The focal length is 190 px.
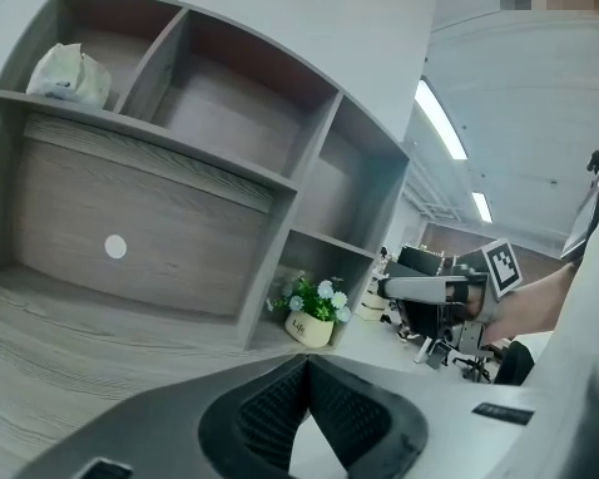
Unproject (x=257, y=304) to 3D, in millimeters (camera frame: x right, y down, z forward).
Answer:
(-81, 122, 342)

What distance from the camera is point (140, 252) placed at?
0.343 metres

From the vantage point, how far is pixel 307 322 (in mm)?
448

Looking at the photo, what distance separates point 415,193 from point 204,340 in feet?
16.433

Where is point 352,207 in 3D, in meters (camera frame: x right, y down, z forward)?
(0.159, -0.097, 0.552)

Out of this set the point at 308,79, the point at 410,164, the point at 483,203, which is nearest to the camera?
the point at 308,79

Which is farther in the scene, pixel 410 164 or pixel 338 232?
pixel 338 232

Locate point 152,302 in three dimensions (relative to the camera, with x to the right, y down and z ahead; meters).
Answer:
(-0.346, 0.141, 0.368)

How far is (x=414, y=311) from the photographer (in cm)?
22.8

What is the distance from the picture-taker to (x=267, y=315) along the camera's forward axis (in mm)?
498

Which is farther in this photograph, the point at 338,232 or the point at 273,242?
the point at 338,232

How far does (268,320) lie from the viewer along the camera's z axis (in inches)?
19.73

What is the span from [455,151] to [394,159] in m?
2.148

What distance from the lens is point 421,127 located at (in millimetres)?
2191

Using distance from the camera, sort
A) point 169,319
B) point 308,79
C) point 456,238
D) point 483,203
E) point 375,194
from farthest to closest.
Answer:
point 456,238
point 483,203
point 375,194
point 169,319
point 308,79

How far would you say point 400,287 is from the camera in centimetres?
20.7

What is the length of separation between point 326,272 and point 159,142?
20.08 inches

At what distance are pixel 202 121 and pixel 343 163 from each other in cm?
36.3

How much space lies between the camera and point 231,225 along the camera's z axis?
1.369 feet

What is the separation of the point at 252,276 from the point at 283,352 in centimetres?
19.1

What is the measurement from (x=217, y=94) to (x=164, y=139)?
0.616 feet

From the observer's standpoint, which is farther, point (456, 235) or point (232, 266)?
point (456, 235)

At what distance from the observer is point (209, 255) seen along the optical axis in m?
0.410
